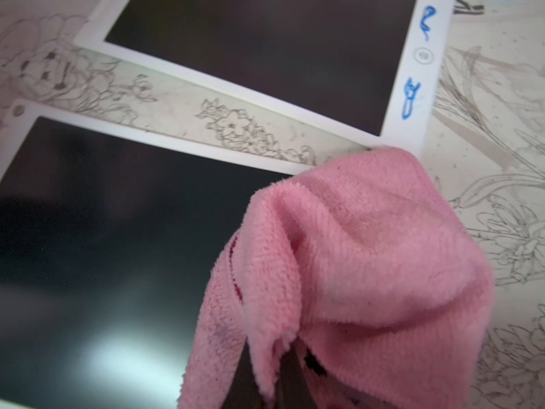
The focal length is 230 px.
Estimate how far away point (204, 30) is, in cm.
17.6
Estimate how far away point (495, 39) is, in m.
0.171
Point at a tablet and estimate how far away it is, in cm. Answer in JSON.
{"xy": [335, 63], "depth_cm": 16.5}
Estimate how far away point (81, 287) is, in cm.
12.8
